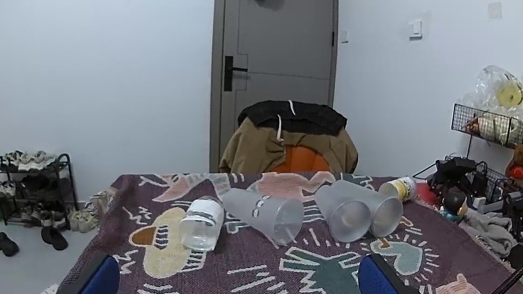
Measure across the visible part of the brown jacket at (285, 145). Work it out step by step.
True size ≈ 58.7 cm
Opposite edges: (227, 145), (354, 145)
Size in pixels = 354 - 227 = 127 px
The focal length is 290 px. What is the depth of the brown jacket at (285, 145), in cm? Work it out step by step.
Distance = focal length × true size / size in pixels = 290 × 58.7 / 127 = 134.0 cm
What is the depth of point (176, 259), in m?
0.436
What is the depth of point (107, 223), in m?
0.456
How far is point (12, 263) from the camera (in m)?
1.284
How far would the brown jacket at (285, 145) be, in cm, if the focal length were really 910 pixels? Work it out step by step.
Distance = focal length × true size / size in pixels = 910 × 58.7 / 127 = 420.6 cm
